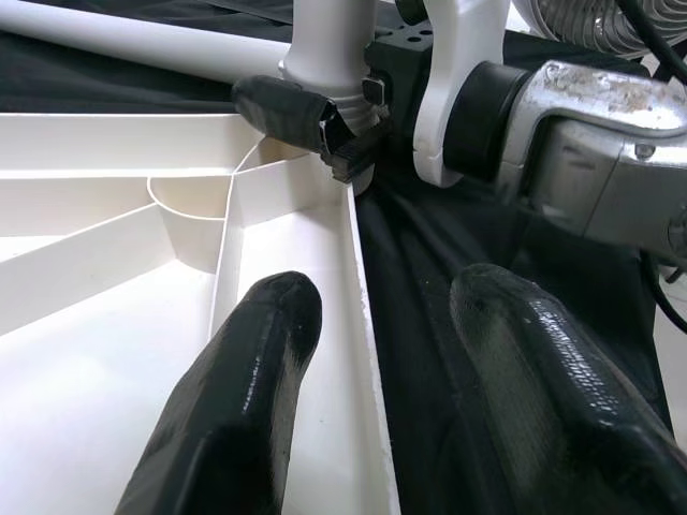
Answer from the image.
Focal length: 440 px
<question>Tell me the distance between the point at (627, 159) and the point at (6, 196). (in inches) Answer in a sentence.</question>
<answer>The real-world distance between the point at (627, 159) and the point at (6, 196) is approximately 9.6 in.</answer>
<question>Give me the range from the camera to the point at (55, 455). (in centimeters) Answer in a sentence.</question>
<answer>The depth of the point at (55, 455) is 14.2 cm.</answer>
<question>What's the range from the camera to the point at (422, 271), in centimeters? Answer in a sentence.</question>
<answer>The camera is separated from the point at (422, 271) by 21.7 cm.</answer>
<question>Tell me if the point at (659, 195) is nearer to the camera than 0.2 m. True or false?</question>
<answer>True</answer>
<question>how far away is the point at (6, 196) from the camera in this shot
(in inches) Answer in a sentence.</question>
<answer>Looking through the camera, the point at (6, 196) is about 7.5 in away.</answer>
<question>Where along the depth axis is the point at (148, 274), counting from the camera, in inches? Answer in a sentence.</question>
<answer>Looking through the camera, the point at (148, 274) is about 7.8 in away.</answer>
